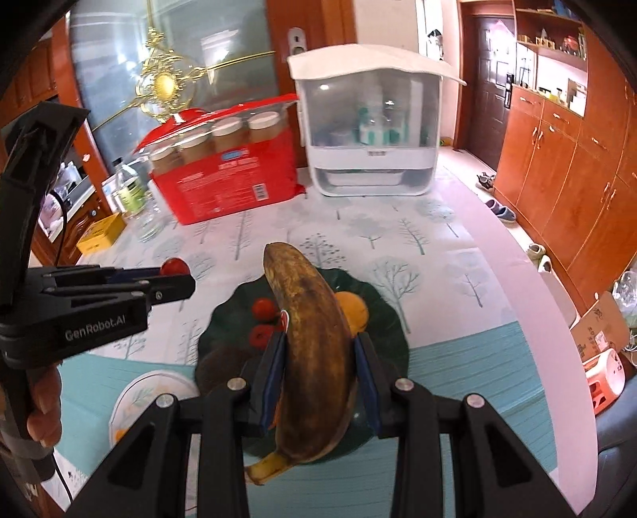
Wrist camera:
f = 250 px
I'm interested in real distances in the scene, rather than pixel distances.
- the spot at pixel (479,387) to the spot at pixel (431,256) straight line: 20.8 centimetres
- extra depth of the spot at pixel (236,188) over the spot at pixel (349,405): 33.7 centimetres
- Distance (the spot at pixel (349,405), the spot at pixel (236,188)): 44.3 centimetres
